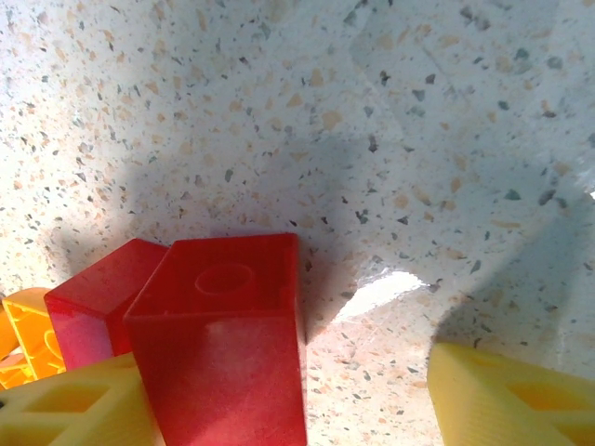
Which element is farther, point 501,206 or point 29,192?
point 29,192

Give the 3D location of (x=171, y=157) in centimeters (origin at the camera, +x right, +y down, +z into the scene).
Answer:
(-3.3, -1.8, 9.5)

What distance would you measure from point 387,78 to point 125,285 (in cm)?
7.8

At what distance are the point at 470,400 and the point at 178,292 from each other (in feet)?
0.20

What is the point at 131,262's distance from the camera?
3.94 inches

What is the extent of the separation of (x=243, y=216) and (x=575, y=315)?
7.9 cm

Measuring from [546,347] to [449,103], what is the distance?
61 mm

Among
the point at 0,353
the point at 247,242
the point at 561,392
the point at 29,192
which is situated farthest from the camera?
the point at 0,353

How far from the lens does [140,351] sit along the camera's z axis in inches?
2.64

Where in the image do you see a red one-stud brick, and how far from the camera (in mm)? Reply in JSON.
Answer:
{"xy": [224, 345], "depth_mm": 66}

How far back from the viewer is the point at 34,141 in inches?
4.28

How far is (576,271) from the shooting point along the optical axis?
0.07m

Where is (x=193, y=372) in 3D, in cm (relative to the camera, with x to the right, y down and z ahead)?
(-2.0, 2.8, 6.9)

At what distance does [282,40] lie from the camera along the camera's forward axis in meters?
0.07

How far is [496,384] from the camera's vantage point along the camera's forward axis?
0.223ft

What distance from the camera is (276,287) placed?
0.247 ft

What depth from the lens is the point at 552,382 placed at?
0.226ft
